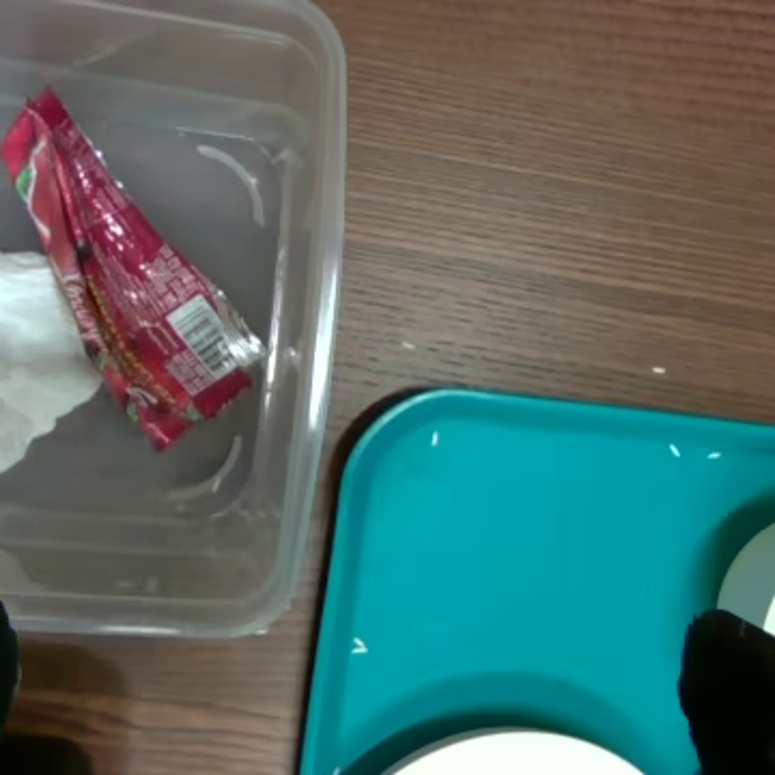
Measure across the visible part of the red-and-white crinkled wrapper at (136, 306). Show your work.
True span ≈ 13.3 cm
Edges: (4, 140), (219, 409)
Span in the image = √((219 − 4)² + (409 − 140)²) = 344 px
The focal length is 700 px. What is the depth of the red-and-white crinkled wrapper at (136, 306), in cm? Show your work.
Depth = focal length × true span / span in the image = 700 × 13.3 / 344 = 27.1 cm
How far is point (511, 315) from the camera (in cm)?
31.6
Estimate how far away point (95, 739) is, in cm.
30.1
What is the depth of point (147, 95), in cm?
28.4
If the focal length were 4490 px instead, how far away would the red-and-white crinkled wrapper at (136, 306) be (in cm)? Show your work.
Depth = focal length × true span / span in the image = 4490 × 13.3 / 344 = 173.6 cm
